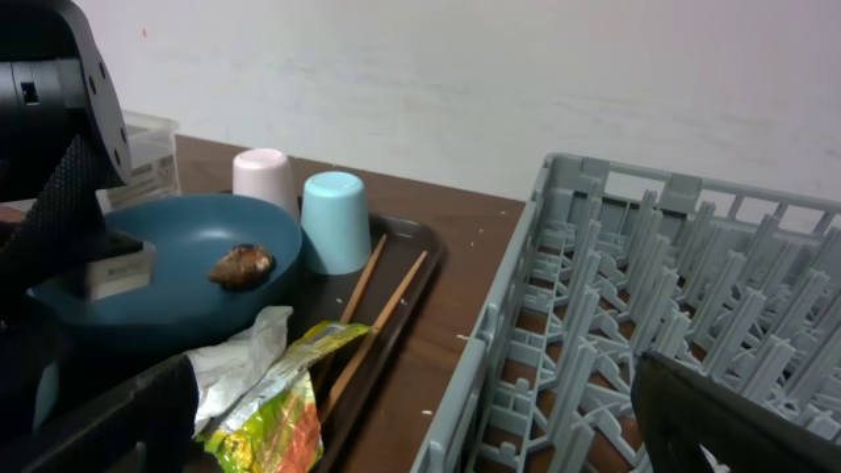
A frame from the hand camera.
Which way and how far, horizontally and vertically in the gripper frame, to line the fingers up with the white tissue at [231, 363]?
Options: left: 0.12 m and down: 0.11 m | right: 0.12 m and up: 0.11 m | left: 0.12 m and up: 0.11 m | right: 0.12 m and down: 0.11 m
left: 0.12 m and down: 0.11 m
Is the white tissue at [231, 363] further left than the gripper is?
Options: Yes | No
Yes
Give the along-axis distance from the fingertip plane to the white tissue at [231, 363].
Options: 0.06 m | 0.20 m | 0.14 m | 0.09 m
0.14 m
